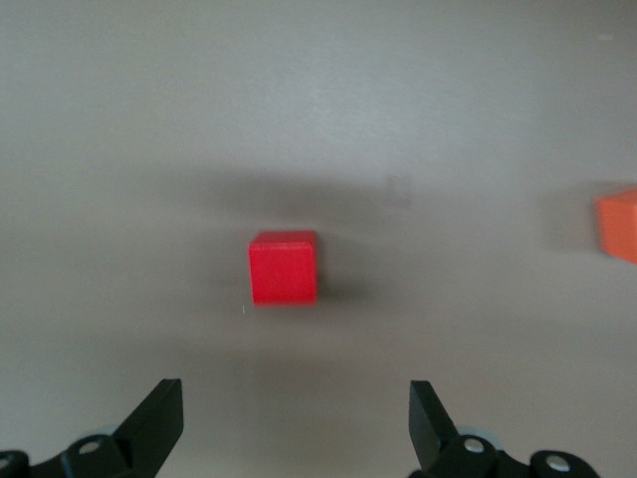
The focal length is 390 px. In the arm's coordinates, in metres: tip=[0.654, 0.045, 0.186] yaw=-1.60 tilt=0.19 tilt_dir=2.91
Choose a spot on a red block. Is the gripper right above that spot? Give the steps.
Red block: pixel (282, 256)
Spot straight below the gripper: (314, 279)
Error right in the picture ≈ -0.024 m
Error up in the picture ≈ 0.019 m
Picture right, in the arm's axes = (cos(yaw), sin(yaw)) = (cos(-1.60), sin(-1.60)) = (-0.029, -1.000)
Picture up, in the arm's axes = (-sin(yaw), cos(yaw)) = (1.000, -0.029)
Move = error right × picture right + error up × picture up = -0.024 × (-0.029, -1.000) + 0.019 × (1.000, -0.029) = (0.020, 0.023) m
Goal = tip + move = (0.654, 0.045) + (0.020, 0.023) = (0.674, 0.068) m
Distance to move = √(0.020² + 0.023²) = 0.030 m
Lined up (within 0.02 m)? 0.030 ≥ 0.02, so no
